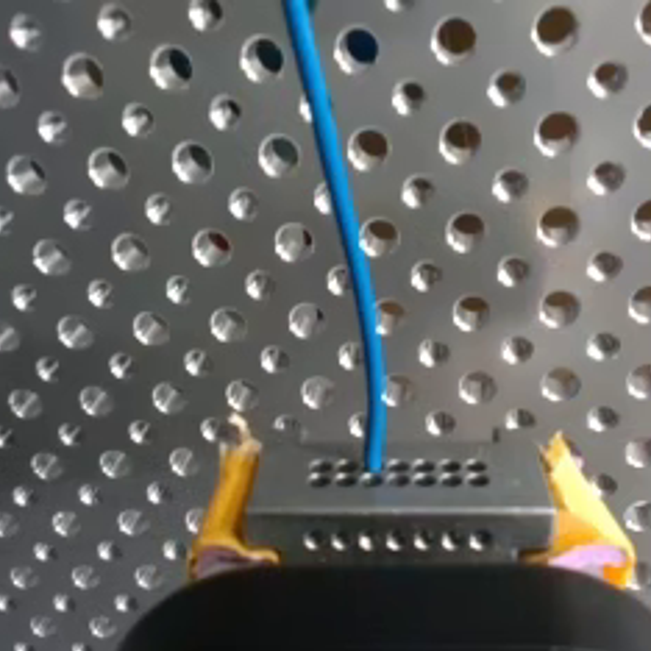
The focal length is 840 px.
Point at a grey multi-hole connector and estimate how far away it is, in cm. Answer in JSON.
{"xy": [457, 502], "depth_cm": 11.2}
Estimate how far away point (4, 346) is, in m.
0.22
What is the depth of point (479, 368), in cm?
20.4
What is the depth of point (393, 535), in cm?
11.3
